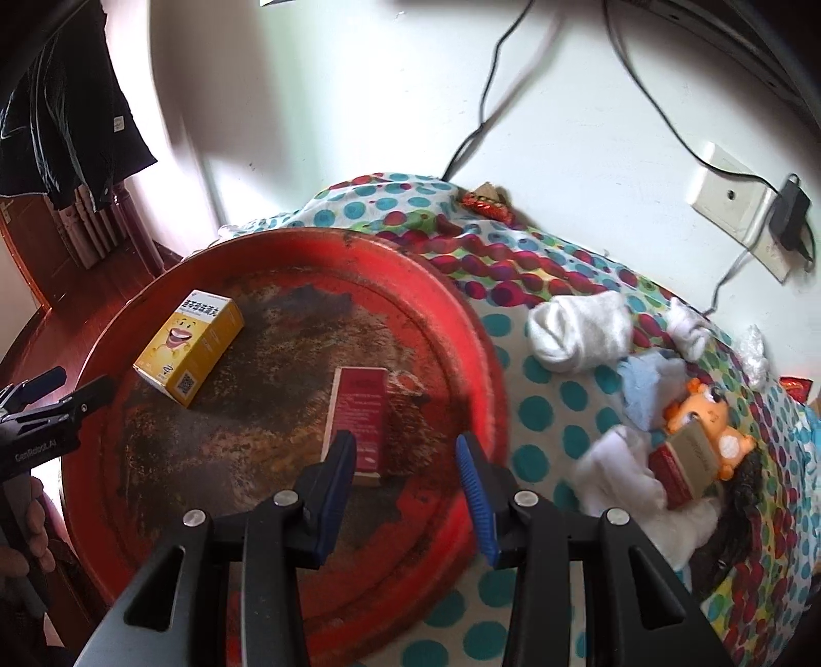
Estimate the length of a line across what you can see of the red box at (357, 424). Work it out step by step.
Physical size ≈ 3.1 cm
Edge pixels: (326, 422), (385, 427)
Size in the image = √((385 − 326)² + (427 − 422)²) = 59 px
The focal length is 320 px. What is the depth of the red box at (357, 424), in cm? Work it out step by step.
Depth = focal length × physical size / size in the image = 320 × 3.1 / 59 = 16.8 cm
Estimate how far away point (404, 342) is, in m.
0.228
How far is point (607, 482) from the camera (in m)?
0.126
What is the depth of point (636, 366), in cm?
17.7
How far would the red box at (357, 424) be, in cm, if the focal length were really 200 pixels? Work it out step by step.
Depth = focal length × physical size / size in the image = 200 × 3.1 / 59 = 10.5 cm
